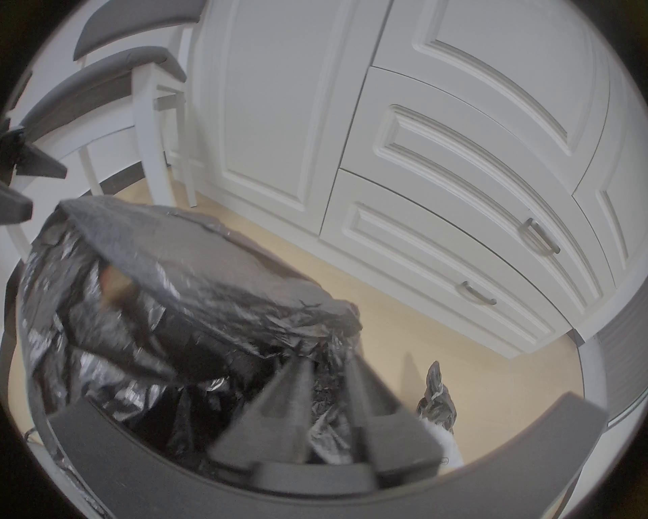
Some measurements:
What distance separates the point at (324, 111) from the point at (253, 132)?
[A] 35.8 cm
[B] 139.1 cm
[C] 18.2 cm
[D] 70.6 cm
C
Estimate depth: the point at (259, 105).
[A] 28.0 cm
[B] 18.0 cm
A
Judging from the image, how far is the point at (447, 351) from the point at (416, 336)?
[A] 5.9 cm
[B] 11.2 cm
B
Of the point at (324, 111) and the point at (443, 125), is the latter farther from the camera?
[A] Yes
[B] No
B
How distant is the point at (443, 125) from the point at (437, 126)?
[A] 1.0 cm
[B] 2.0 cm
A
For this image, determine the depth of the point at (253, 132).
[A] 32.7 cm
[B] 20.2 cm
A
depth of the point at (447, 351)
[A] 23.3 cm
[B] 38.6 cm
B
